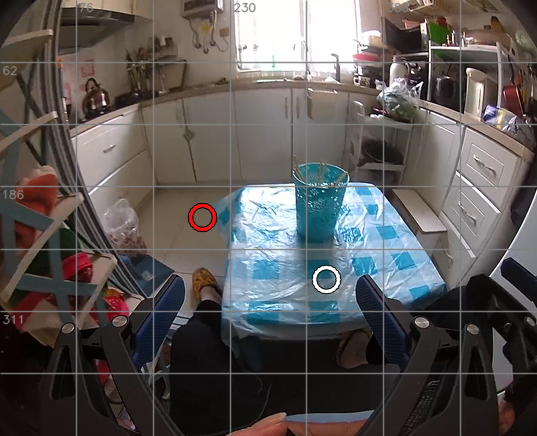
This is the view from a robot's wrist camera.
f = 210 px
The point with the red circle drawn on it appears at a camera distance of fifty-three inches.
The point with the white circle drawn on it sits sixteen inches from the camera.
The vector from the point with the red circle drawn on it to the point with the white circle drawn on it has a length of forty-three inches.
